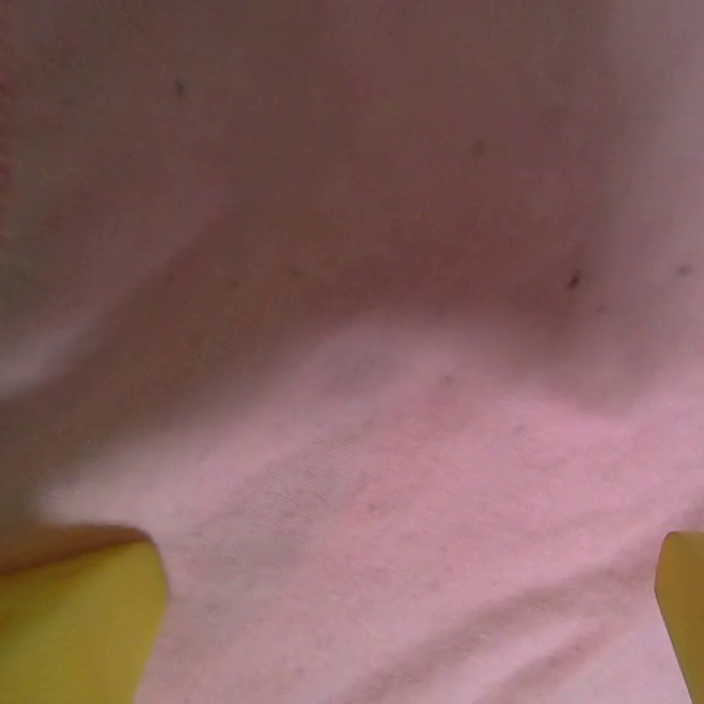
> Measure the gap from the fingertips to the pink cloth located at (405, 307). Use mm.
42 millimetres
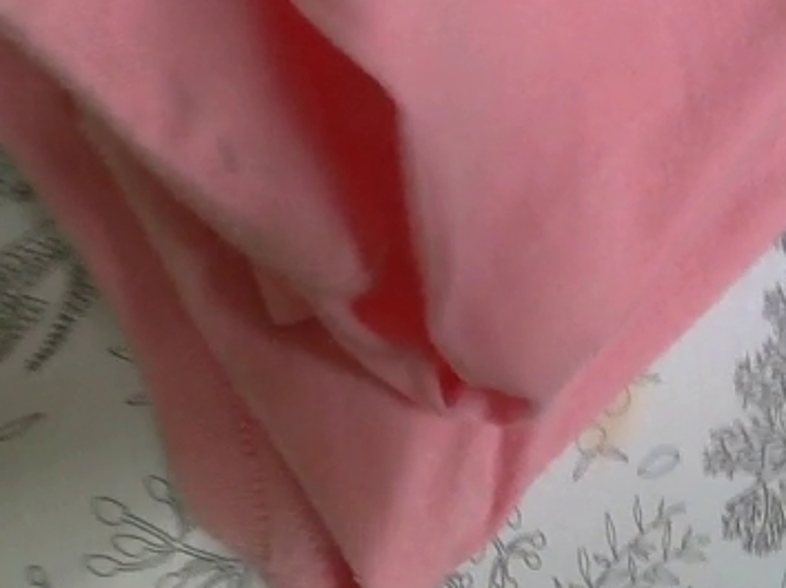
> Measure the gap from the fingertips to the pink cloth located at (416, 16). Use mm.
58 millimetres
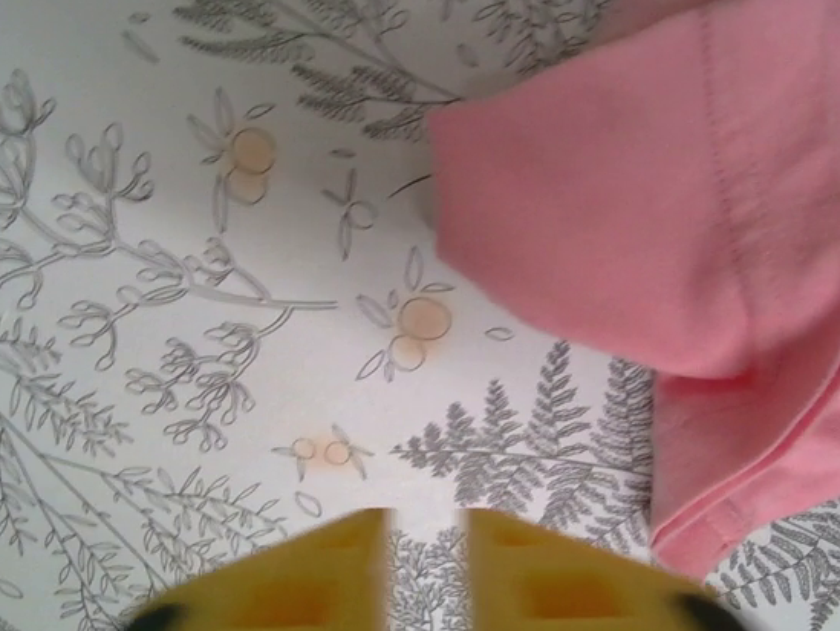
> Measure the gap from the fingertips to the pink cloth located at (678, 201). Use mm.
89 millimetres
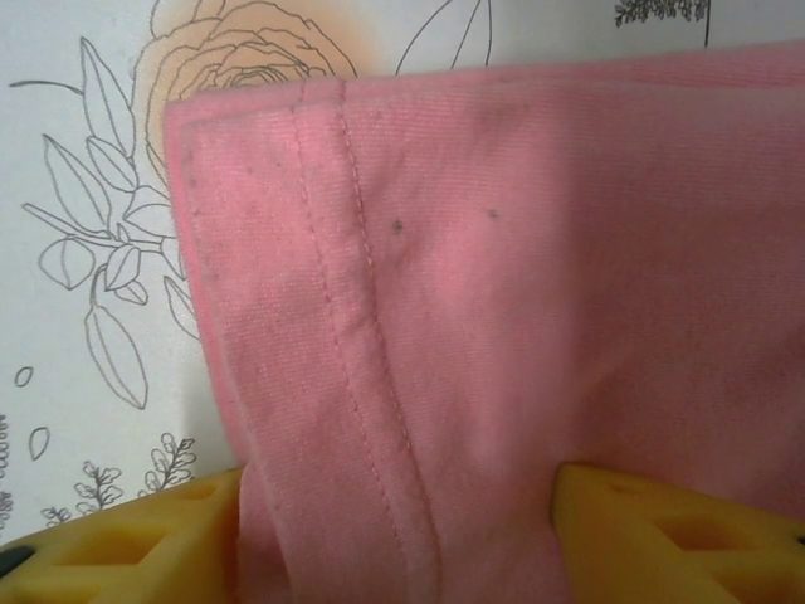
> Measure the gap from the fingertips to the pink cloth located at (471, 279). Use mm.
42 millimetres
